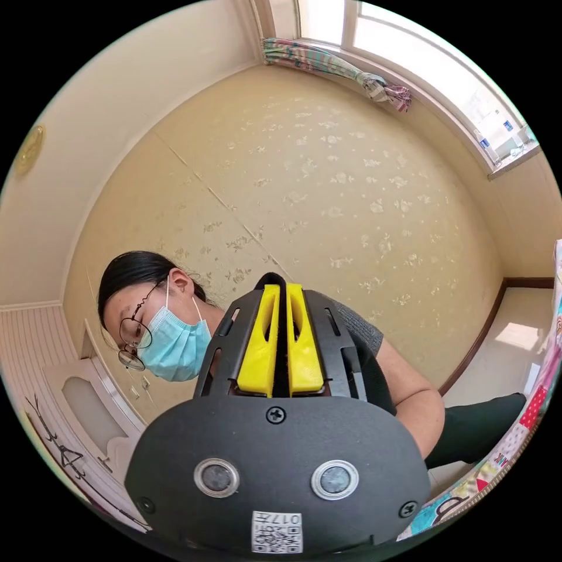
The spot at (160,240) appears at a camera distance of 36 inches.
Seen from the camera, the spot at (399,323) lies at a depth of 30 inches.
The depth of the spot at (220,281) is 34 inches.
The photo places the spot at (348,207) at a depth of 31 inches.
